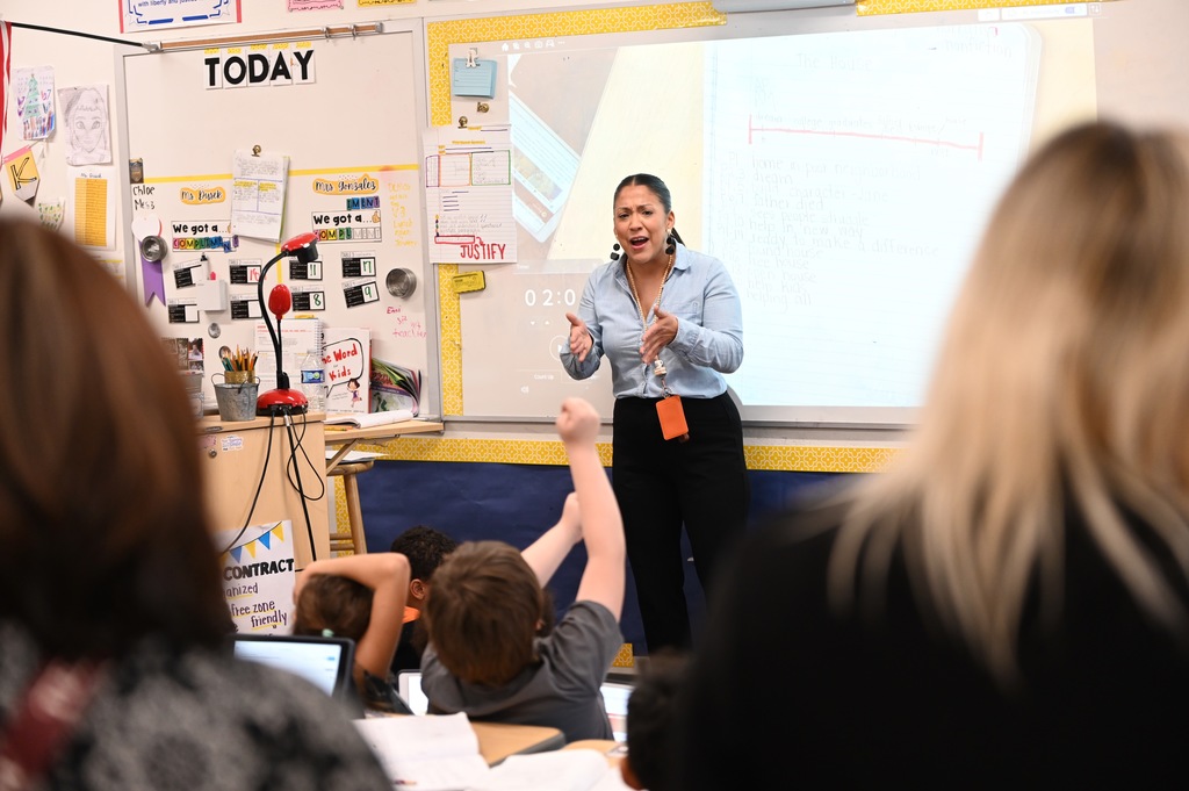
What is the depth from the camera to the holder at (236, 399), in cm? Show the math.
Edge pixels: (215, 396), (258, 396)
Actual size parallel to the image plane ≈ 11.6 cm
Apparent size = 258 - 215 = 43 px
Focal length ≈ 2310 px
Depth = focal length · actual size / apparent size = 2310 · 11.6 / 43 = 623.2 cm
